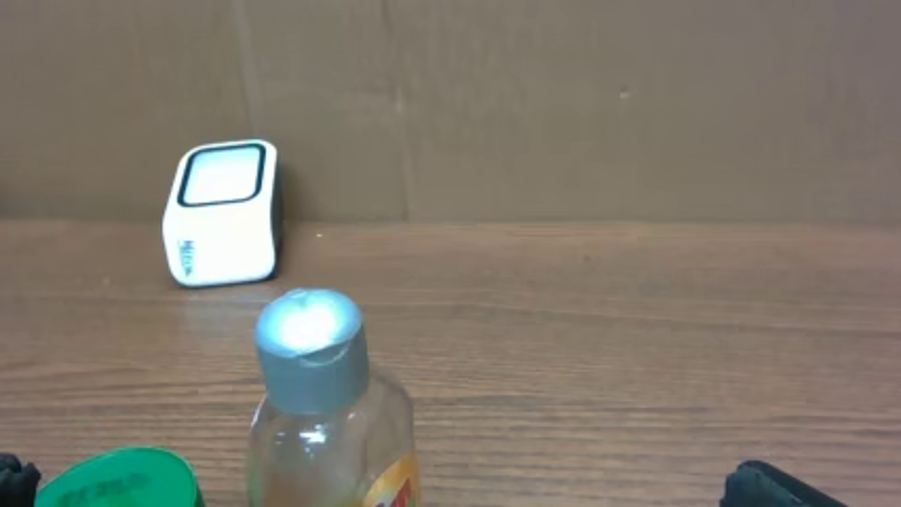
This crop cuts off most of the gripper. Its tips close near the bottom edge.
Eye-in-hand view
how far in front of the tool tip is the yellow Vim bottle, along the approach approx. 3.0 inches
Is the yellow Vim bottle leftward or rightward of the gripper? left
